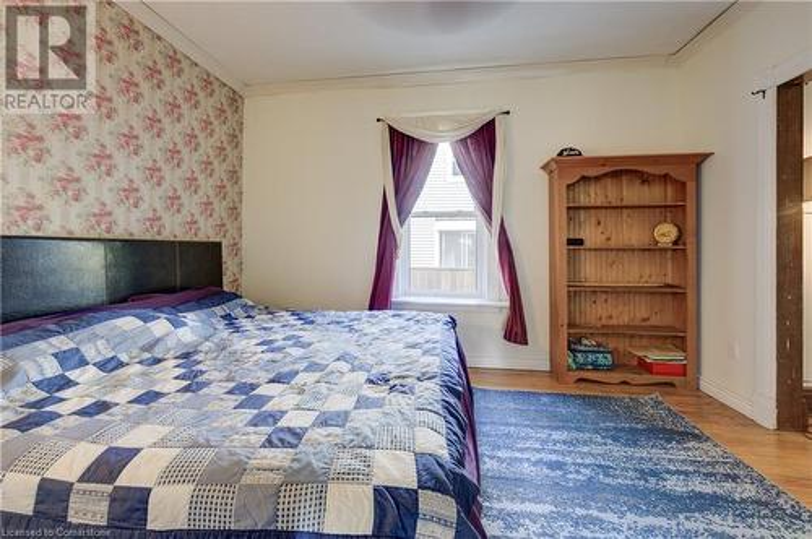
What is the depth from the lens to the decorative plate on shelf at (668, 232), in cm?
285.9
